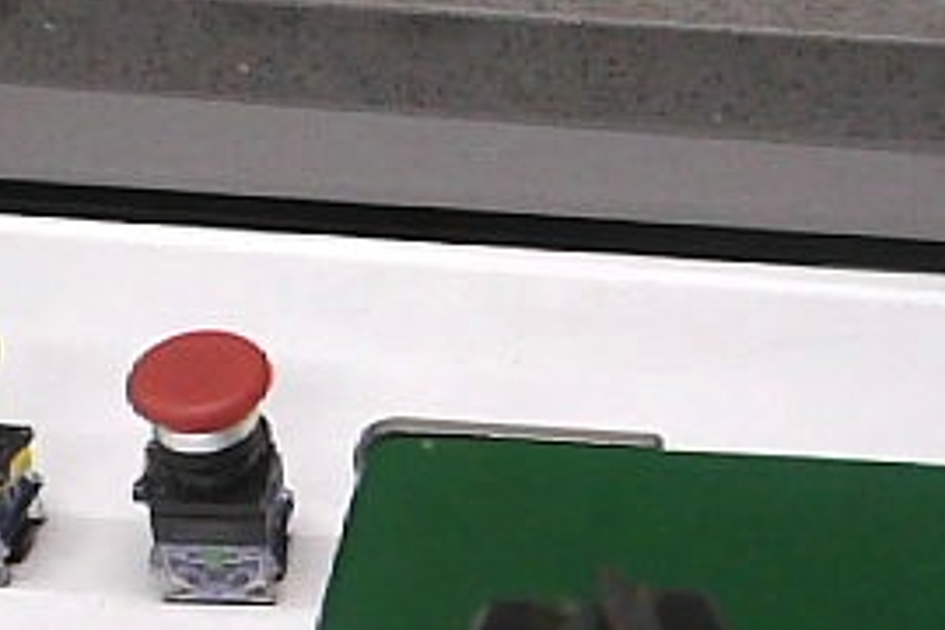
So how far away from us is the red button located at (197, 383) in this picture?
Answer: 466 millimetres
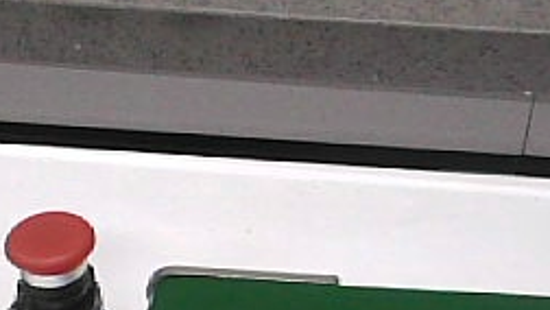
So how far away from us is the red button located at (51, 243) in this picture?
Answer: 460 millimetres
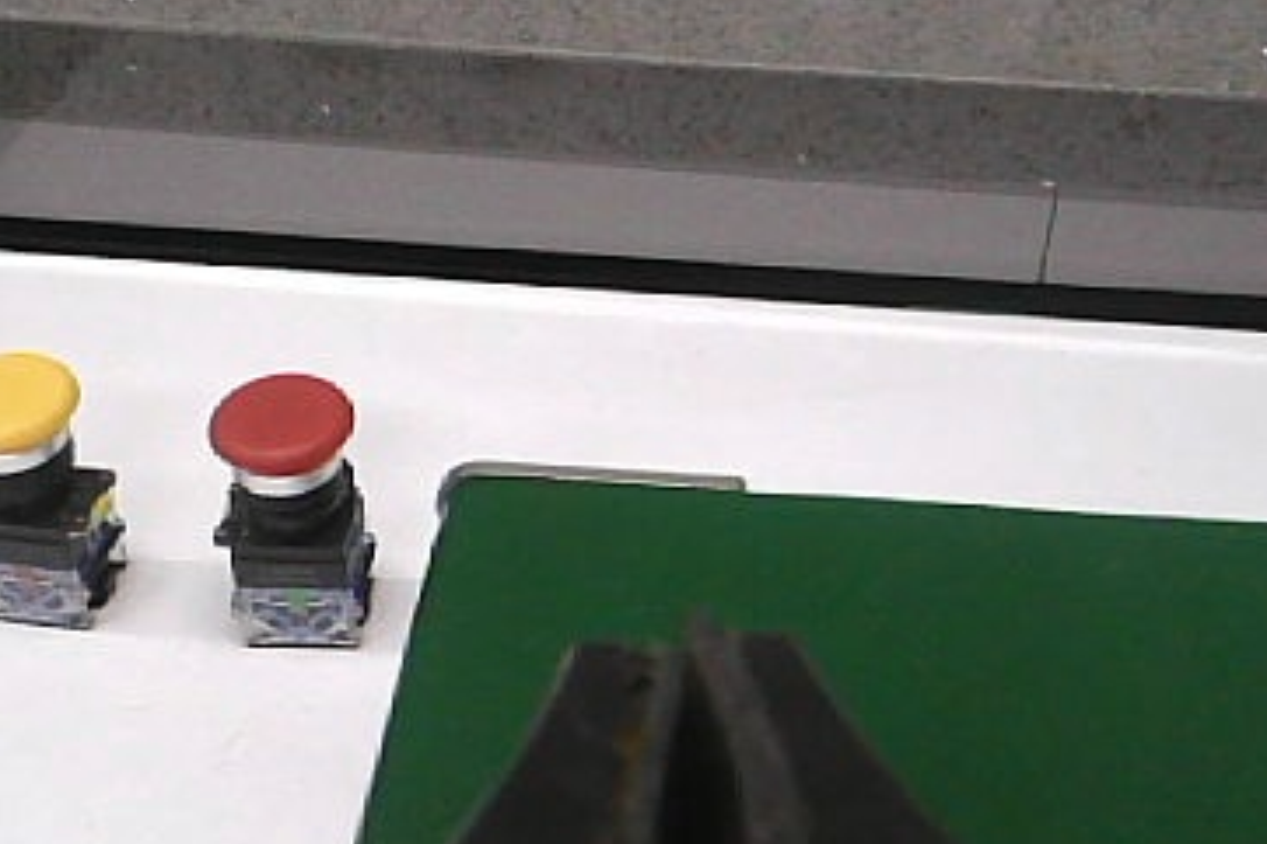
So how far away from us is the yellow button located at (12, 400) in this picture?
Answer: 465 millimetres
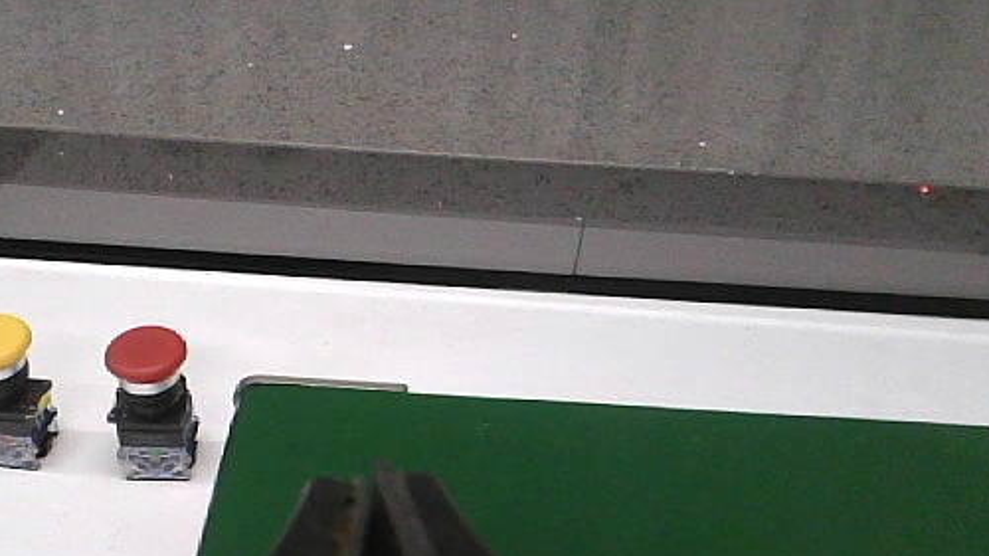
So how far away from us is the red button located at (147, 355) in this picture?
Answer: 460 millimetres
